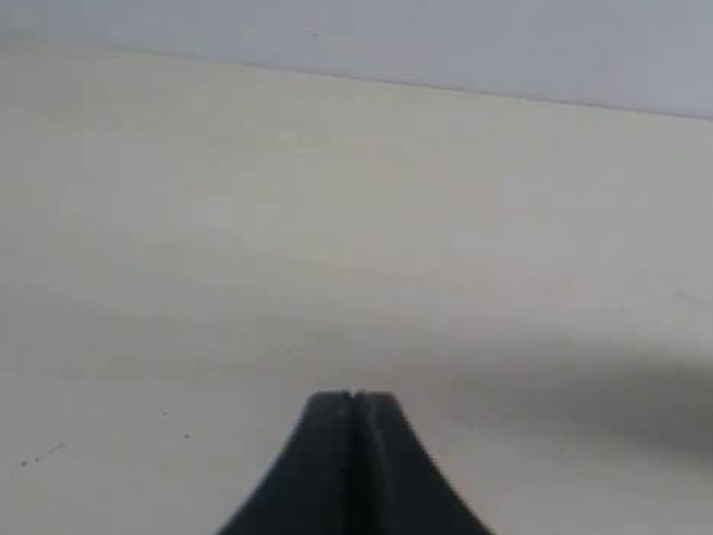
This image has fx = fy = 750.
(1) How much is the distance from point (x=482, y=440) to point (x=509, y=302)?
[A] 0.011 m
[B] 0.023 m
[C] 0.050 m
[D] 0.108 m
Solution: D
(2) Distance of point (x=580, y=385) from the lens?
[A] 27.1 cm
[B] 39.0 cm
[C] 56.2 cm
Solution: B
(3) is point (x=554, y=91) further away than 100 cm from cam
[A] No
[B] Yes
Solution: A
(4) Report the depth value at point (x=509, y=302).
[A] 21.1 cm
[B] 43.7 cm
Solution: B
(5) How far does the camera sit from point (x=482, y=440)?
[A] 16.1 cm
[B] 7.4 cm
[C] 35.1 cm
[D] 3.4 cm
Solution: C
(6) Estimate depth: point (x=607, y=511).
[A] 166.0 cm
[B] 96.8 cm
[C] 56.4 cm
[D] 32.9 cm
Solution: D
